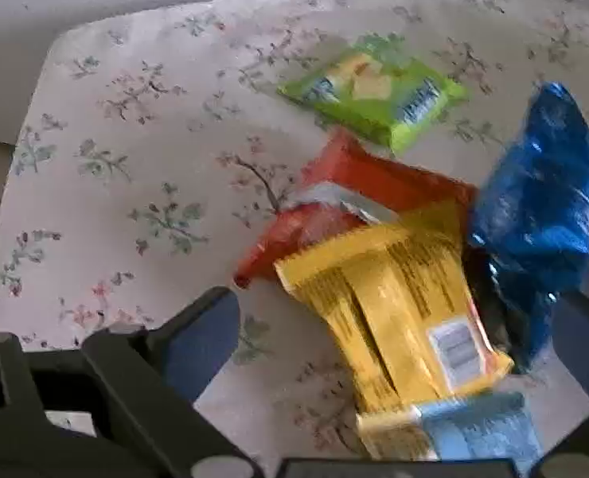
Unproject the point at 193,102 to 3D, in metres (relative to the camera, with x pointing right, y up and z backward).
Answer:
(-0.060, 0.077, -0.331)

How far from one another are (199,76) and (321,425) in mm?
218

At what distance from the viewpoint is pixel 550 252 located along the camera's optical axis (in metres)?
0.190

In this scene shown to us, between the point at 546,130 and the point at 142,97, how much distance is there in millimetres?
231

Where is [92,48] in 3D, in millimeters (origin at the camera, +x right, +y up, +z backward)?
(-138, 121, -365)

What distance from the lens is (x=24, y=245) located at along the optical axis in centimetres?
27.6

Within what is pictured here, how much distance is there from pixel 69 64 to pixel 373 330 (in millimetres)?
273

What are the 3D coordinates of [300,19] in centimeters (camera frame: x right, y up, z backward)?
(0.1, 14.5, -37.5)

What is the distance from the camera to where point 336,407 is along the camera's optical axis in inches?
8.99

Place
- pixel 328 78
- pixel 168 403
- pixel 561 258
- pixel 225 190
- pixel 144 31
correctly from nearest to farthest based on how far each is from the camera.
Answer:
pixel 168 403, pixel 561 258, pixel 225 190, pixel 328 78, pixel 144 31

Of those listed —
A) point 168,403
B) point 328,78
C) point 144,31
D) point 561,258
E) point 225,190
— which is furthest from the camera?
point 144,31

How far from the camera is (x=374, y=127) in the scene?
11.76 inches

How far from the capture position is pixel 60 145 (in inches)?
12.38

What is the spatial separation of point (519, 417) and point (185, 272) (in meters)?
0.154

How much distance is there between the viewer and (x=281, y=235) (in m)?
0.242

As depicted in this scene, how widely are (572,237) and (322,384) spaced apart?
11.3 cm

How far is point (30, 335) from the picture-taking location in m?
0.249

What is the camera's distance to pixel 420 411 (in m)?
0.207

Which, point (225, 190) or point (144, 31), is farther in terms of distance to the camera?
point (144, 31)

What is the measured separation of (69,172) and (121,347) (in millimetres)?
231

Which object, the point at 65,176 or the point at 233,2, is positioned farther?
the point at 233,2

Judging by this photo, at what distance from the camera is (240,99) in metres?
0.331
